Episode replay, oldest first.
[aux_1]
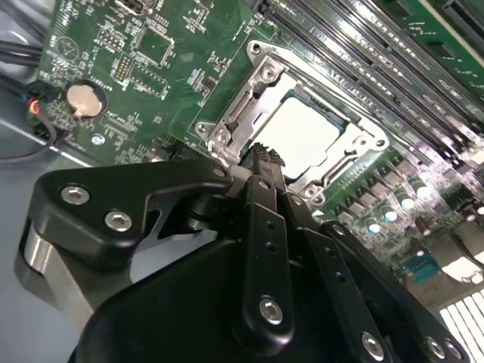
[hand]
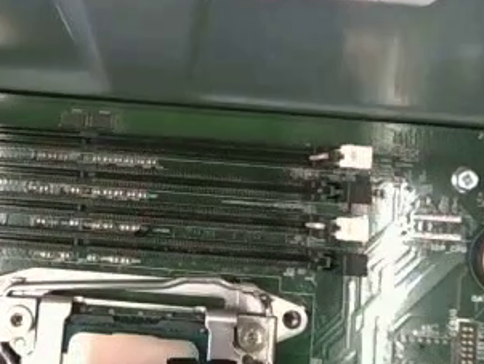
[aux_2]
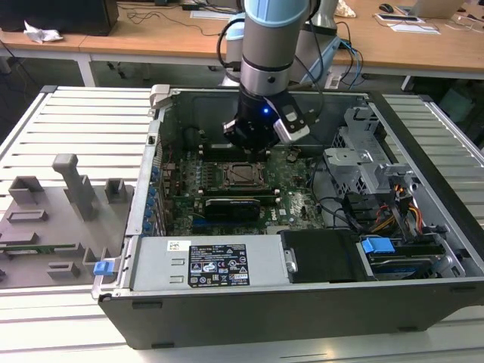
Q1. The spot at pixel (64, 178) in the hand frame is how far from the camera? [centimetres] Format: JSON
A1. {"estimate_cm": 18.9}

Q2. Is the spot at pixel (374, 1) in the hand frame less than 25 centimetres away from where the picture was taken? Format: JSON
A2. {"estimate": true}

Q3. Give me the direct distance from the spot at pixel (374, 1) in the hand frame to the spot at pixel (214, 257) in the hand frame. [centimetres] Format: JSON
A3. {"estimate_cm": 11.2}

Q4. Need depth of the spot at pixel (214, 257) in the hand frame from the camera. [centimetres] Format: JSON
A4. {"estimate_cm": 19.6}

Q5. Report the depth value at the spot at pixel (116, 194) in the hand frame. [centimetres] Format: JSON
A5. {"estimate_cm": 19.2}

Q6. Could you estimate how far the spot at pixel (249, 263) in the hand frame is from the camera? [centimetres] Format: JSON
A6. {"estimate_cm": 19.8}

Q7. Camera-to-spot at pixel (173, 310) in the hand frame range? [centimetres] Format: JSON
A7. {"estimate_cm": 19.1}

